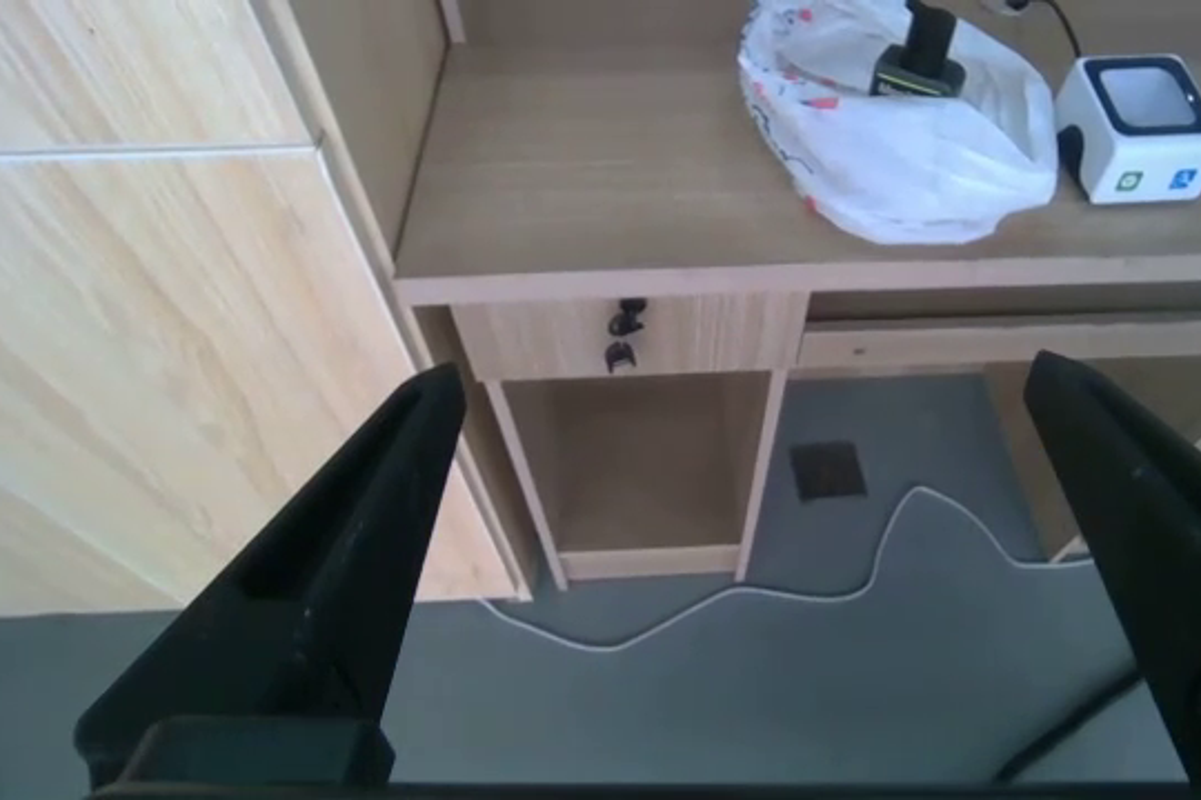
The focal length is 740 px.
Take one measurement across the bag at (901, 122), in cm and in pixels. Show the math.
Real span ≈ 24.6 cm
Opposite edges: (755, 122), (1053, 122)
Span in pixels = 1053 − 755 = 298 px
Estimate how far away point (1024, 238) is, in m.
0.58
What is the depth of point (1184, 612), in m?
0.09
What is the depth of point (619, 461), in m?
1.10
